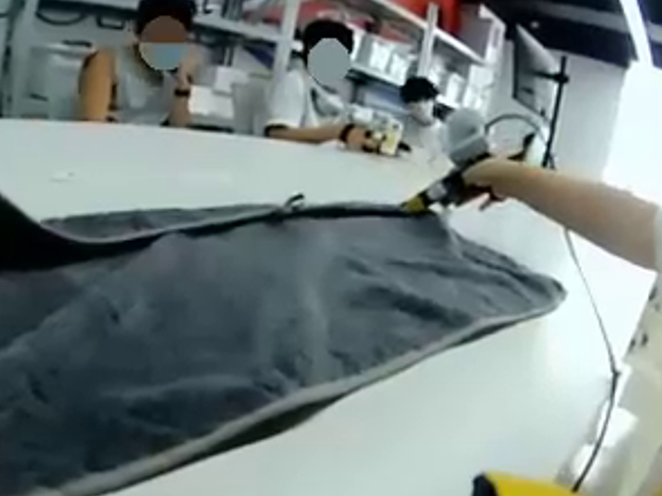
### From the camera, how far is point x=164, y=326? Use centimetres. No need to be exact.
approximately 25 cm

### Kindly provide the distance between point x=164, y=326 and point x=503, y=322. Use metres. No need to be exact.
approximately 0.30 m

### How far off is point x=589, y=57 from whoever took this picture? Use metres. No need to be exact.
approximately 5.34 m

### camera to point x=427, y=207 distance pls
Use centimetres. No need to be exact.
approximately 72 cm

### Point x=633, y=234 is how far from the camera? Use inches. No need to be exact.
approximately 20 in

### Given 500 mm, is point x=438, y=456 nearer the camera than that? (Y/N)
Y

